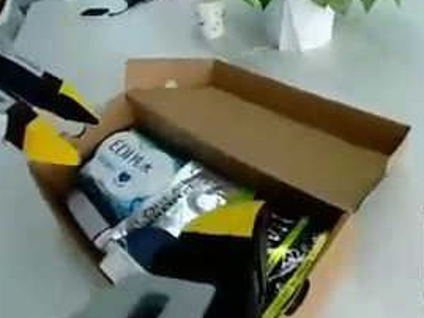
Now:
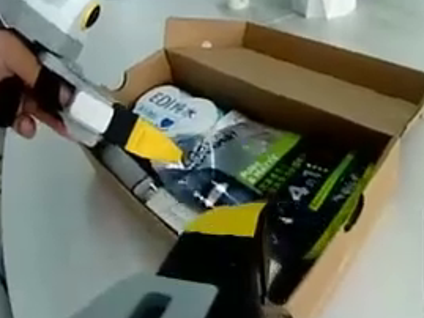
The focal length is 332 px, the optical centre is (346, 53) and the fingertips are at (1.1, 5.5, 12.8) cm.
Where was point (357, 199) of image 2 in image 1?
[303, 278]
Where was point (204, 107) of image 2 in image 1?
[160, 163]
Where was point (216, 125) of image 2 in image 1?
[172, 180]
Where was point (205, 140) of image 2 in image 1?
[161, 197]
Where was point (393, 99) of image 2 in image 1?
[361, 151]
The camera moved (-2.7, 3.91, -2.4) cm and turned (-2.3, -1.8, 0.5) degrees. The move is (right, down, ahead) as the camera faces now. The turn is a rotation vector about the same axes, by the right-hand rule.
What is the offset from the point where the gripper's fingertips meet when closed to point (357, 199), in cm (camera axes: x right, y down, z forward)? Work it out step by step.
Same point in image 1: (303, 278)
Lens distortion: too large to triangulate
Depth by eye ≈ 19.6 cm
Right of the camera ≈ 0.7 cm
Down from the camera ≈ 9.3 cm
Offset = (right, down, depth) − fingertips = (0.7, 9.3, 19.6) − (1.1, 5.5, 12.8) = (-0.4, 3.8, 6.8) cm
Between the fingers? no
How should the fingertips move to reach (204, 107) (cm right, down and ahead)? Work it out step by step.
Same point in image 1: (160, 163)
Lens distortion: too large to triangulate
Depth by eye ≈ 30.4 cm
Right of the camera ≈ -14.1 cm
Down from the camera ≈ 5.4 cm
Offset = (right, down, depth) − fingertips = (-14.1, 5.4, 30.4) − (1.1, 5.5, 12.8) = (-15.2, -0.1, 17.6) cm
Between the fingers? no
